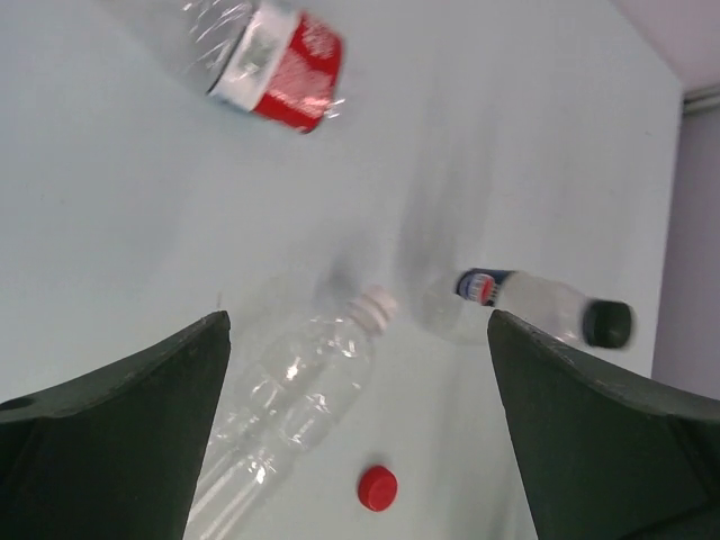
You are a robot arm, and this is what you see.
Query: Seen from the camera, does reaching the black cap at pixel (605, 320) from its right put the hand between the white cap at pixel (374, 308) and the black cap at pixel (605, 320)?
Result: no
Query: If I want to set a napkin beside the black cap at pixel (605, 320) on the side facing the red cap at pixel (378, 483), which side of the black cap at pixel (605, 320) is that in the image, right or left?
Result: left
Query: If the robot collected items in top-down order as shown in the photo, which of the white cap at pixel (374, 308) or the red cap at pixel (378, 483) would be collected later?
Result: the red cap
